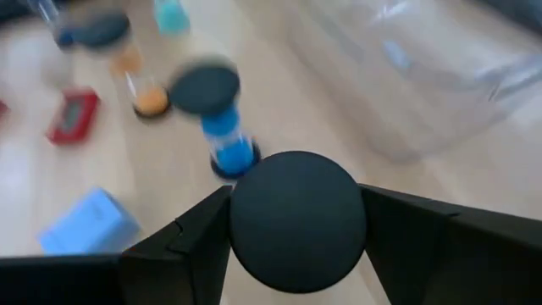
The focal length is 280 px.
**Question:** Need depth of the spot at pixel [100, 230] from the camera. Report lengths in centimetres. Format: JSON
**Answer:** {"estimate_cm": 20.9}

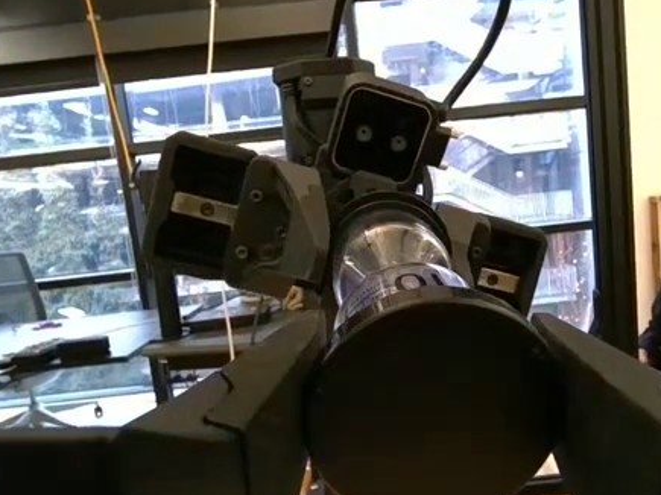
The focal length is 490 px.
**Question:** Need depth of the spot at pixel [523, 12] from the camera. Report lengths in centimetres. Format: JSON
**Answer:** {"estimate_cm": 318.7}

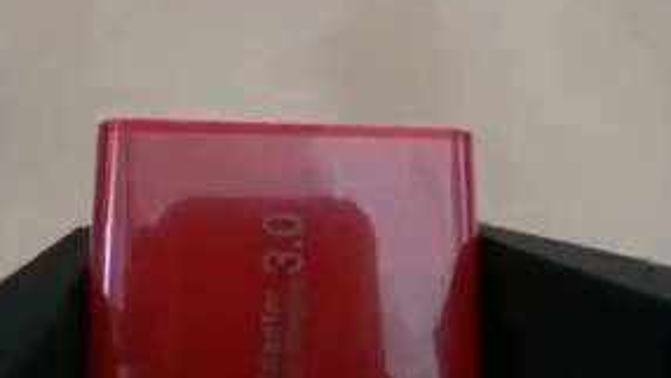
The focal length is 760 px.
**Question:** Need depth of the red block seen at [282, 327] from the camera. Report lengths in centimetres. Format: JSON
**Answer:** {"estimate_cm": 8.3}

